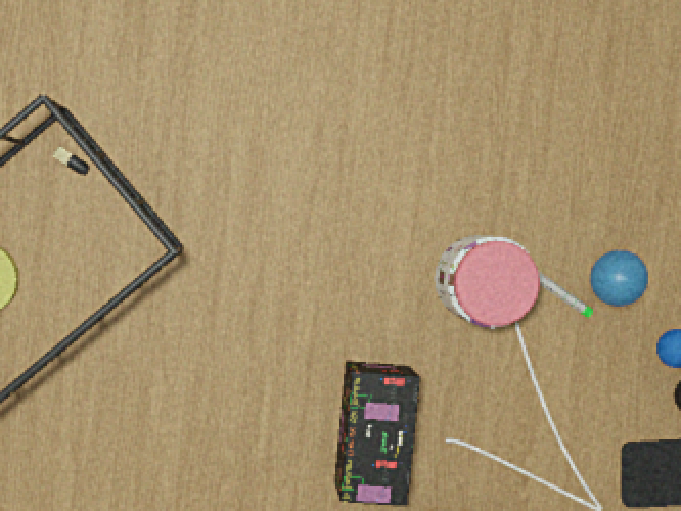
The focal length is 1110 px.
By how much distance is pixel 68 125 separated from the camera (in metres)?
0.983

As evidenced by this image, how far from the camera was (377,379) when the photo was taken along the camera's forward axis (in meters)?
1.055

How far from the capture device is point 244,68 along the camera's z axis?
1.111 metres

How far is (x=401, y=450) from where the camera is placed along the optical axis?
106.0 cm

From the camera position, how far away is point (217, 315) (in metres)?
1.117

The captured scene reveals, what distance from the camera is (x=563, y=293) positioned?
1.137 metres
